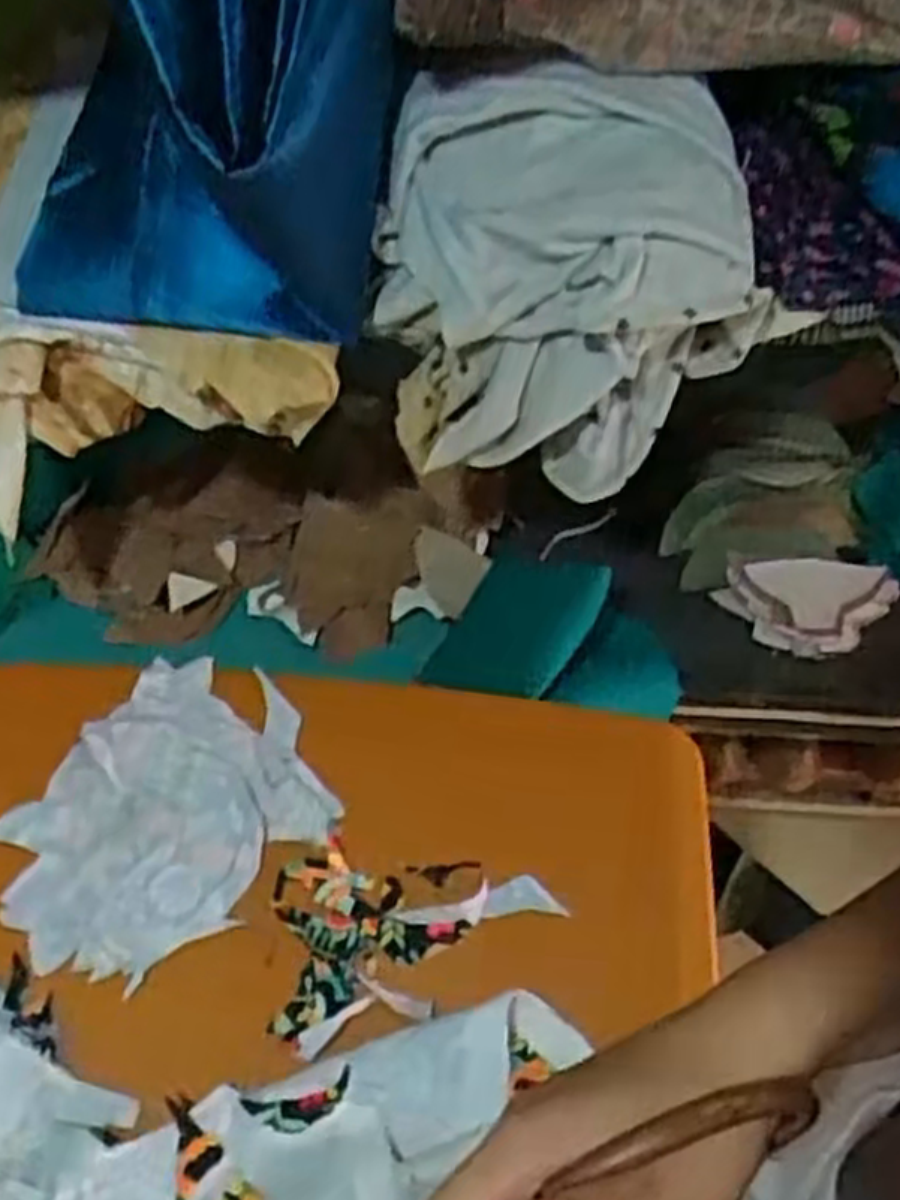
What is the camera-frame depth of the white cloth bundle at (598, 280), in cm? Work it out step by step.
Opposite edges: (578, 64), (578, 503)
Physical size across the line of sight ≈ 23.0 cm
Size in pixels = 503 - 64 = 439 px
Focal length ≈ 1170 px
Depth = focal length * physical size / size in pixels = 1170 * 23.0 / 439 = 61.3 cm
